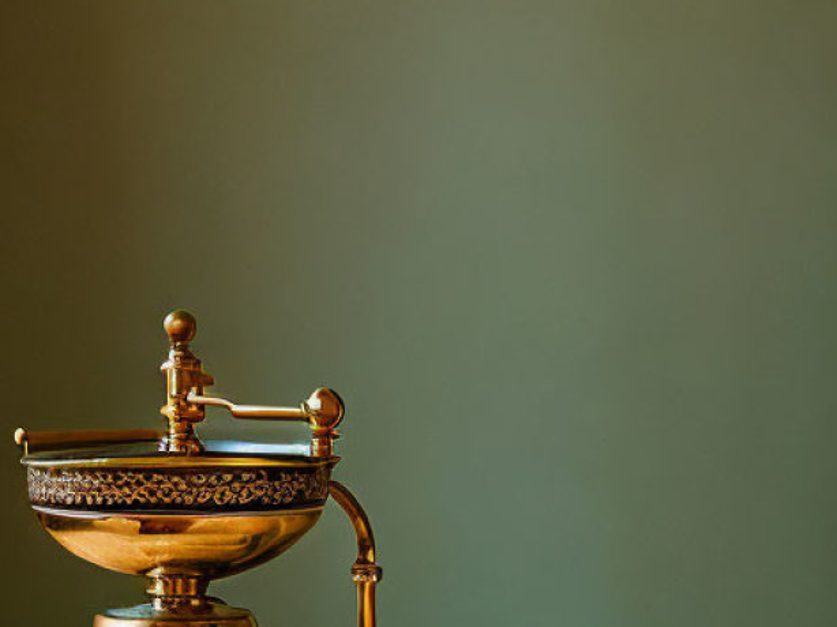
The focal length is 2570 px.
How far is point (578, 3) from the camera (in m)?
1.349
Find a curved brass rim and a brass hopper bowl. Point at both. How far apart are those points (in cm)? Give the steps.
Curved brass rim: pixel (186, 462), depth: about 96.4 cm
Brass hopper bowl: pixel (181, 505), depth: about 97.2 cm
Difference in the image plane: about 1.6 cm
Depth difference = 97.2 - 96.4 = 0.8 cm
Distance = sqrt(difference in the image plane^2 + depth difference^2) = sqrt(1.6^2 + 0.8^2) = 1.8 cm
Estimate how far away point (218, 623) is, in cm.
100.9
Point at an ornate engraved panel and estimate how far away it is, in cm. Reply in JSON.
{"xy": [180, 488], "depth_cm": 96.8}
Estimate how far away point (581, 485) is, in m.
1.366
